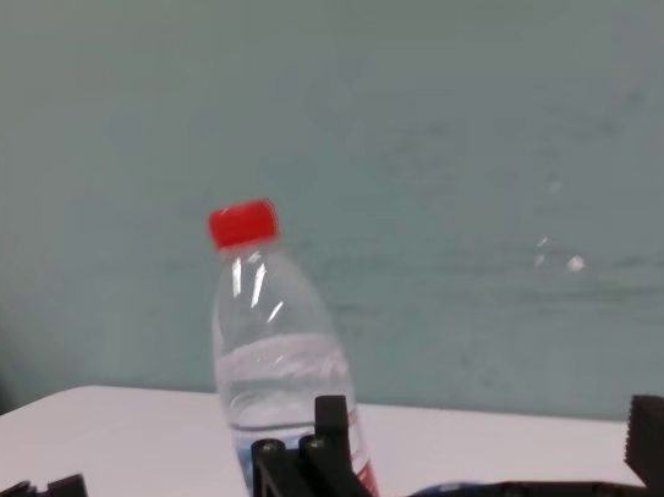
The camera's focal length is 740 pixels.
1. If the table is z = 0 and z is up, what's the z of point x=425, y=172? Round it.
20 centimetres.
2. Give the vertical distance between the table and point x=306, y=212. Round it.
19 centimetres.
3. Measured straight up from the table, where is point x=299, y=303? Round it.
18 centimetres.
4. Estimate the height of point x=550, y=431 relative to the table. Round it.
0 centimetres.
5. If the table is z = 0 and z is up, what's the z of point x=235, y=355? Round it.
16 centimetres.
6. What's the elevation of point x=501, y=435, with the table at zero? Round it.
0 centimetres.
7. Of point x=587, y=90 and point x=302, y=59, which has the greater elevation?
Point x=302, y=59.
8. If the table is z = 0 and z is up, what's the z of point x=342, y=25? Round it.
33 centimetres.
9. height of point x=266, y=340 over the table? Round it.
17 centimetres.
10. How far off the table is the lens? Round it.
24 centimetres.
